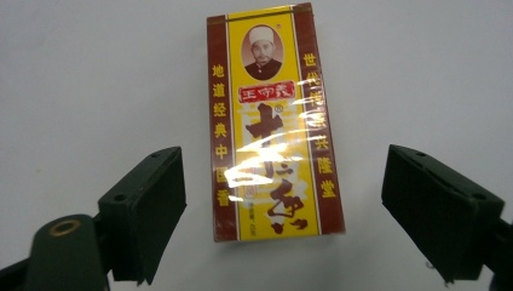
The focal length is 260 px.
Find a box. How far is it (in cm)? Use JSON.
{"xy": [276, 193], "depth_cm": 11.8}
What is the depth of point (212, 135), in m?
0.128
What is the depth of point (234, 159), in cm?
12.4
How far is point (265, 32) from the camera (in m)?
0.139
